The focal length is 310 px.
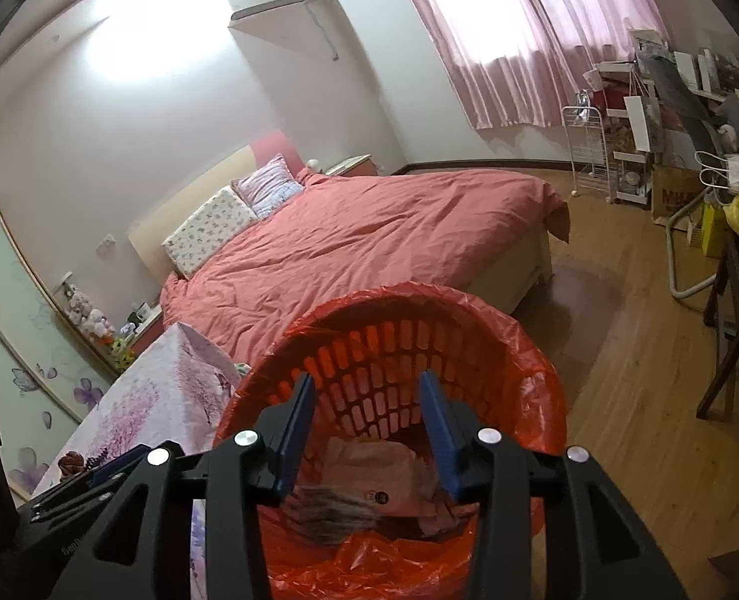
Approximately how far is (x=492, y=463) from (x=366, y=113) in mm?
3087

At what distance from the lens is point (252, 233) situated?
1843 mm

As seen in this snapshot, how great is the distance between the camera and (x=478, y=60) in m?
1.558

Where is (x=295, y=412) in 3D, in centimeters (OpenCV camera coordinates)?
(-2.5, 3.7, 9.5)

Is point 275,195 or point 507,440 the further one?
point 275,195

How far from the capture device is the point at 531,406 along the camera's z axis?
0.471 ft

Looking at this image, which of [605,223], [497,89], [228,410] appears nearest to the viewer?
[228,410]

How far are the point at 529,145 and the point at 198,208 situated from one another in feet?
8.119

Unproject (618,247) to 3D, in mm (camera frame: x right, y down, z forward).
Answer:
(1130, -241, 1040)

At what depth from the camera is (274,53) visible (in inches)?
74.82

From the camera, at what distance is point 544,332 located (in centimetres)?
95.6

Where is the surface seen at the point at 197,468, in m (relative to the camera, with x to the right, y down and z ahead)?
(-0.047, 0.046, 0.065)

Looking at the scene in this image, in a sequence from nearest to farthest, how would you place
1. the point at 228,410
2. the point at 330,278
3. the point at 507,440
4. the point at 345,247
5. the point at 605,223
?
the point at 507,440
the point at 228,410
the point at 330,278
the point at 345,247
the point at 605,223

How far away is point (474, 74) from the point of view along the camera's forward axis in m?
1.663

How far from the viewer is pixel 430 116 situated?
2.321 metres

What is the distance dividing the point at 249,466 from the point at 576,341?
1084mm

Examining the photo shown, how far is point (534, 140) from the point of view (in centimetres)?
178.3

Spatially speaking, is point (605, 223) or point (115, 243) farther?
point (115, 243)

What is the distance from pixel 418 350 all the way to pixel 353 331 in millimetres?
69

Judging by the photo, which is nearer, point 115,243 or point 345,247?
point 345,247

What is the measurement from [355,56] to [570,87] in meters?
2.037

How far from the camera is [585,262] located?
1086mm

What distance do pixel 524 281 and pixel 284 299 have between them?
32.40 inches
